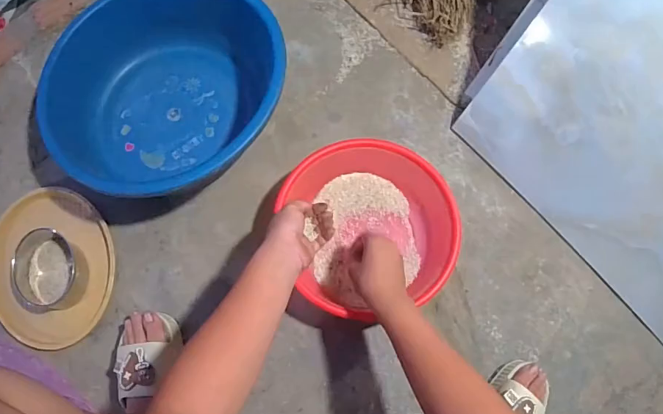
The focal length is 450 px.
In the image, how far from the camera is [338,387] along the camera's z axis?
2.090 ft

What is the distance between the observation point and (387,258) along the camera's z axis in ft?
1.819

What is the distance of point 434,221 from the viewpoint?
67.0 centimetres

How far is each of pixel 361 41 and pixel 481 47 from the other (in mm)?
237

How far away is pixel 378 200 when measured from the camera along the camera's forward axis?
72.0 cm

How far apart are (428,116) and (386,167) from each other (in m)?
0.153

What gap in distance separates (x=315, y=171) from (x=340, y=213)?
3.49 inches

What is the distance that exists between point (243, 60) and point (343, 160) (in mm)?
287

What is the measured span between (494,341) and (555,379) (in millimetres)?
129

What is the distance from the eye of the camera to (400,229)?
0.711 meters

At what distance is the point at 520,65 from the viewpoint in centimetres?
64.4

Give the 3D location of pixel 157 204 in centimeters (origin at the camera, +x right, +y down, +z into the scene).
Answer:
(-28.4, 0.1, 70.1)

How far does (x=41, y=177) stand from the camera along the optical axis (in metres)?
0.698

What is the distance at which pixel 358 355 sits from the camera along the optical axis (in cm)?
65.3

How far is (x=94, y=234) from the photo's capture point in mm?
674

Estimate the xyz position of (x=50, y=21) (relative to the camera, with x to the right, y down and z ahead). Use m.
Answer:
(-0.572, -0.347, 0.723)

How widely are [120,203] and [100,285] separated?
139 mm

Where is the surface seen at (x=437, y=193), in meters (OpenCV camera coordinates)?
(0.157, -0.019, 0.662)
